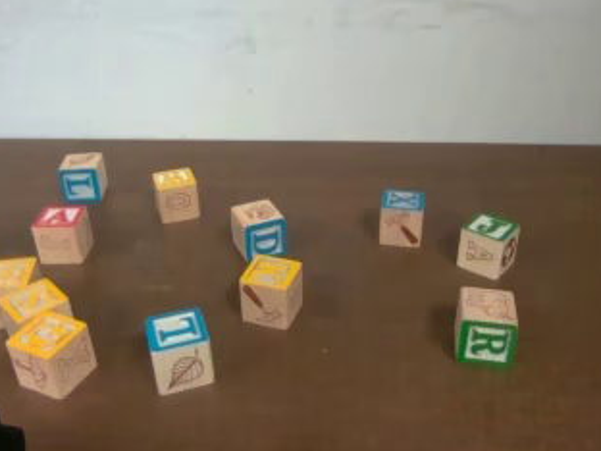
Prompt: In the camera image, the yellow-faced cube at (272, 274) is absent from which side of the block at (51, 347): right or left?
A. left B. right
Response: A

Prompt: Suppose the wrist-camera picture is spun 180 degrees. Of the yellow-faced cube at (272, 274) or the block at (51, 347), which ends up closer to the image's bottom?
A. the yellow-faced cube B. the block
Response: A

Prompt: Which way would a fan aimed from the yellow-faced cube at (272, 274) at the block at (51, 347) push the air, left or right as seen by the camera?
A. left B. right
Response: A

